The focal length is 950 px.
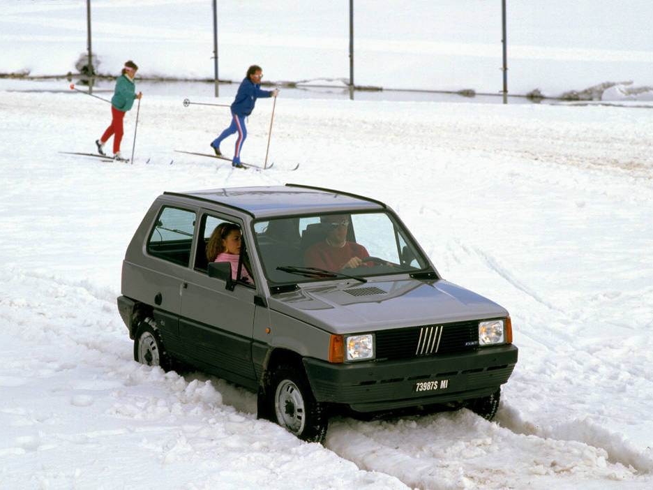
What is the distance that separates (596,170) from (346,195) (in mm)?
11350

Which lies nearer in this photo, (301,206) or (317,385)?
(317,385)

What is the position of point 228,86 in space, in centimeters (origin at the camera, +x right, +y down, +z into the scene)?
(-409, -659, 3941)

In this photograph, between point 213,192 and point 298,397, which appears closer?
point 298,397

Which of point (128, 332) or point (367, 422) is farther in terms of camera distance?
point (128, 332)

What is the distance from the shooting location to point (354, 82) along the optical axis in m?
39.3

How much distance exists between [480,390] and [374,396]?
2.65 ft

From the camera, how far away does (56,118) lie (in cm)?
2668

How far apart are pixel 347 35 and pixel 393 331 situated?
43000 mm

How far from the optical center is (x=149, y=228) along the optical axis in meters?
7.79

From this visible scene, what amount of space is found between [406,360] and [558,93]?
33626 millimetres

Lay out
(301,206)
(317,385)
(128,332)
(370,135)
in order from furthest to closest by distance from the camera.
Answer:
(370,135) → (128,332) → (301,206) → (317,385)

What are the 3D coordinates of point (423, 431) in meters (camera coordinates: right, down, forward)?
(0.64, 1.24, 6.29)

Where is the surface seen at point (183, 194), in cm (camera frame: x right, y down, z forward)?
(-115, -41, 763)

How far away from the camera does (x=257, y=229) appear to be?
670cm

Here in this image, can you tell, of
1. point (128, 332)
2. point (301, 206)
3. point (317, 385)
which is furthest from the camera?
point (128, 332)

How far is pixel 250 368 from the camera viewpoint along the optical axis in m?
6.43

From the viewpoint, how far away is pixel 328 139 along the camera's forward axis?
22563 mm

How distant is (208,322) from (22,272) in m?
5.09

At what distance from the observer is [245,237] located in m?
6.62

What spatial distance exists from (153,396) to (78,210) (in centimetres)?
890

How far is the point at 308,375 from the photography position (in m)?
5.82

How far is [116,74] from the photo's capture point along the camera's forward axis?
4141 centimetres
